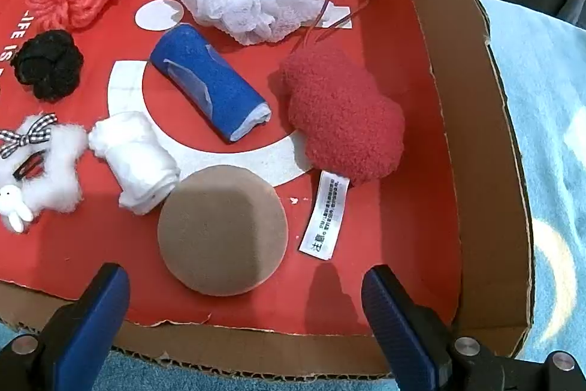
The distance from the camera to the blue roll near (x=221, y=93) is 168 millimeters.
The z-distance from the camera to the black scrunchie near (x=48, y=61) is 175 millimeters.
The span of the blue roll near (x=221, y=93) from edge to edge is 25 millimeters.
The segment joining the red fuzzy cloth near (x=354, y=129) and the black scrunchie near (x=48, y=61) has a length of 159 millimeters.
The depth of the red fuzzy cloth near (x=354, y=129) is 142 millimeters.
